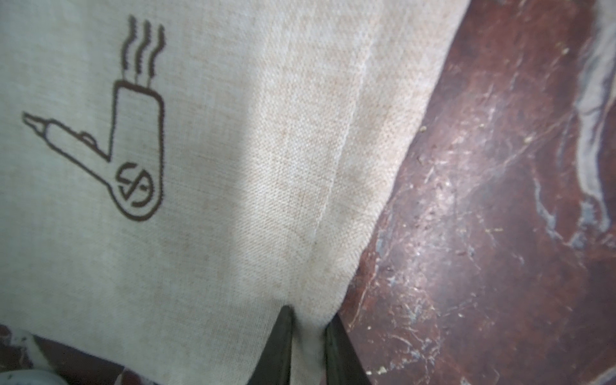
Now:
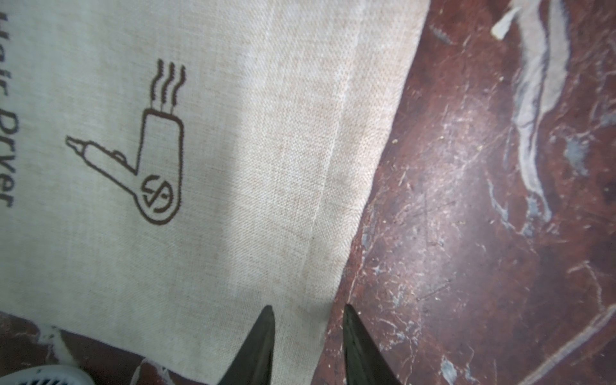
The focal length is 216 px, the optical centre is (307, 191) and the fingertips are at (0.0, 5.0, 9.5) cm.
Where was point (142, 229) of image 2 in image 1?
[120, 226]
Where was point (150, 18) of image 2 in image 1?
out of view
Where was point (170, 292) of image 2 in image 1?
[156, 296]
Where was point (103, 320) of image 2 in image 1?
[78, 325]
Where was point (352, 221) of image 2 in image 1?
[362, 229]
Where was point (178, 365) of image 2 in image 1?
[163, 377]
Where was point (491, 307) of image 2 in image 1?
[524, 327]
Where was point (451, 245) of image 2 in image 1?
[483, 256]
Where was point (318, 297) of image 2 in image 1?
[315, 313]
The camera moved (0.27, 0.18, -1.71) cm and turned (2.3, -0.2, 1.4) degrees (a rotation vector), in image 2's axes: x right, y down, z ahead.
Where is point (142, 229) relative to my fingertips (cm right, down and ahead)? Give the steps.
Match in image 1: (120, 226)
Lens distortion: small
Without the rotation = (120, 226) rotated by (-2.3, 0.2, -1.4) degrees = (121, 239)
Disparity in x = 121 - 142 = -21 px
Pixels from centre = 121 - 307 = -186 px
Depth = (focal length * move right - pixels from centre * move ahead) / disparity = (216 * 0.27 - (-186) * (-1.71)) / (-21) = (58.32 - 318.06) / (-21) = -259.74 / (-21) = 12.4 cm
Right of the camera: about -9.5 cm
Down from the camera: about 2.0 cm
Offset = (right, down, depth) - fingertips = (-9.5, 2.0, 12.4) - (0.0, 5.0, 9.5) = (-9.5, -3.0, 2.9) cm
Would closing now pinch that exact spot? no
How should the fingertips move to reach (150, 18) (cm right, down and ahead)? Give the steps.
Match in image 1: out of view, so can't triangulate
Depth: about 9.1 cm
Right of the camera: about -6.6 cm
Down from the camera: about -6.9 cm
Offset = (right, down, depth) - fingertips = (-6.6, -6.9, 9.1) - (0.0, 5.0, 9.5) = (-6.6, -11.9, -0.4) cm
Would closing now pinch that exact spot? no
